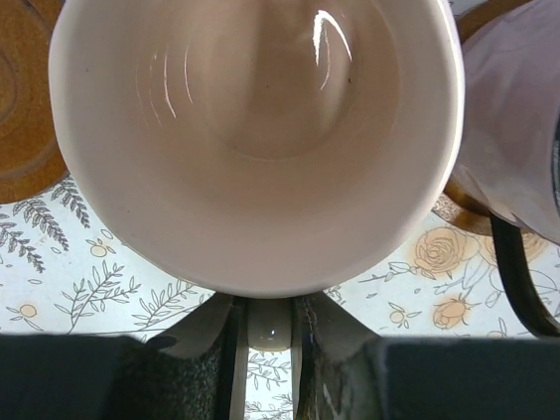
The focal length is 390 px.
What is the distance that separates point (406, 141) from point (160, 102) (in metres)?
0.077

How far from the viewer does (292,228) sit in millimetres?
111

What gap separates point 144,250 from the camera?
0.095 meters

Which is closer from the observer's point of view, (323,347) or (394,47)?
(323,347)

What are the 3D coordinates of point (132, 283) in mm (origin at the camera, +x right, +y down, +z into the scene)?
(-78, 39, 204)

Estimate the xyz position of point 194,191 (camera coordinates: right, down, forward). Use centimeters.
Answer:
(-2.6, -0.6, 12.0)

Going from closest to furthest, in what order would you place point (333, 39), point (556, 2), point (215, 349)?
point (215, 349) → point (556, 2) → point (333, 39)

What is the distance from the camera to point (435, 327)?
0.218 meters

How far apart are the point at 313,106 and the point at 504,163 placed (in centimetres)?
7.6

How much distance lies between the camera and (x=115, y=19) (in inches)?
3.52

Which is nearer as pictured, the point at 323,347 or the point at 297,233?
the point at 323,347

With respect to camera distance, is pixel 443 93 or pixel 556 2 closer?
pixel 443 93

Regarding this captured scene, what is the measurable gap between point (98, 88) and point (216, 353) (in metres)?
0.069

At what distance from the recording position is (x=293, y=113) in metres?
0.165

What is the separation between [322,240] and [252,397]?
0.163 meters

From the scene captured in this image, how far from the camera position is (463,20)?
0.540ft

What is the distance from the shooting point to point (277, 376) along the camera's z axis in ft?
0.734

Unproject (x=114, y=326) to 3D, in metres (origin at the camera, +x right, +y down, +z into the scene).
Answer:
(-0.092, 0.064, 0.211)

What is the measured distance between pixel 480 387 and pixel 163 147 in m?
0.110

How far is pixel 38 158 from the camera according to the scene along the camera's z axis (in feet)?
0.569

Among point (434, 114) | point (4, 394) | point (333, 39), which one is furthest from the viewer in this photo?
point (333, 39)

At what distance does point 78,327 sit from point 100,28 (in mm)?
178

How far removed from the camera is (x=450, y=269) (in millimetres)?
208
